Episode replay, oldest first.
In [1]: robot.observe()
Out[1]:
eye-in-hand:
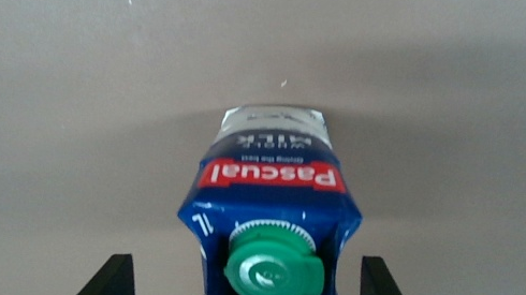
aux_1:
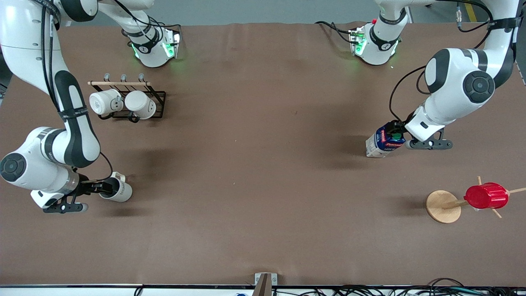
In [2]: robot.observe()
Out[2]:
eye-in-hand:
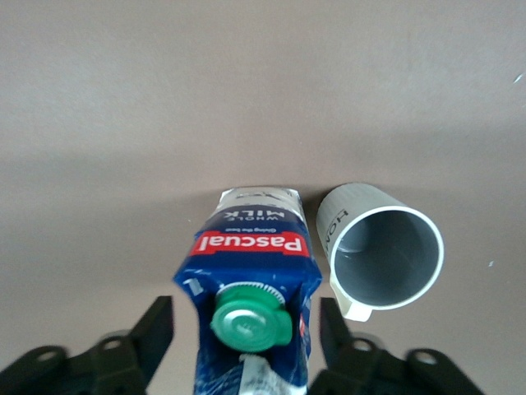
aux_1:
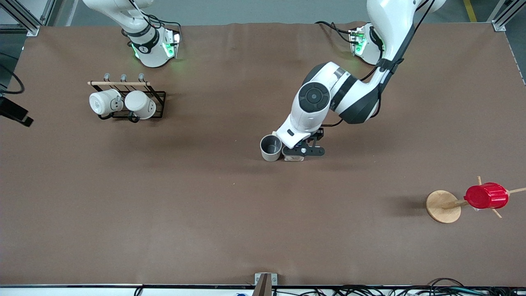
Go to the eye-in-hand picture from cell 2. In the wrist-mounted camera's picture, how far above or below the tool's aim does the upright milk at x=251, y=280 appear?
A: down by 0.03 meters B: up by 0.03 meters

B: up by 0.03 meters

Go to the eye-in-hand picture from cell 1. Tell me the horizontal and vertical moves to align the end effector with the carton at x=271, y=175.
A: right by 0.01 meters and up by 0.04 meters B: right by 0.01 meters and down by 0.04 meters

A: right by 0.01 meters and up by 0.04 meters

